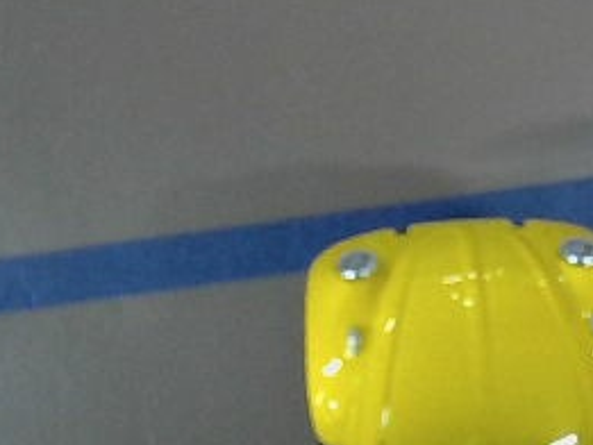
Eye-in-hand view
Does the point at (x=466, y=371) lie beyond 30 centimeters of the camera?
no
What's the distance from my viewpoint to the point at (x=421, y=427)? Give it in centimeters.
Around 13.7 centimeters.
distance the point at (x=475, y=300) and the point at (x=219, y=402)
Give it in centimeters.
Around 7.7 centimeters.
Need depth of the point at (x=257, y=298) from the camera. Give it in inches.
The depth is 7.9 inches.
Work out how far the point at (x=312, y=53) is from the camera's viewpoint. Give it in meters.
Close to 0.194 meters.
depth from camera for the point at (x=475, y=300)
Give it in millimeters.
Its depth is about 140 millimeters.
